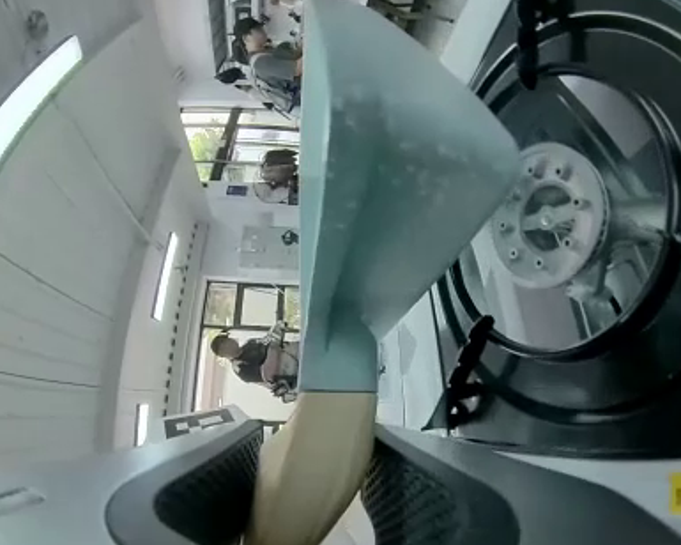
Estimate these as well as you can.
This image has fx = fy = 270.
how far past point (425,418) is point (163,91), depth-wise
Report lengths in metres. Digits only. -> 2.39
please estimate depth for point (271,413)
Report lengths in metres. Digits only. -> 4.46
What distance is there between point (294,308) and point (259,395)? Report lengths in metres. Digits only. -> 1.87
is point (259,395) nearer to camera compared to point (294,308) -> yep
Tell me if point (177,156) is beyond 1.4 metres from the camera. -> yep
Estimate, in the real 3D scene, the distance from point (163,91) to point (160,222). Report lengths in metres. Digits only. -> 1.83
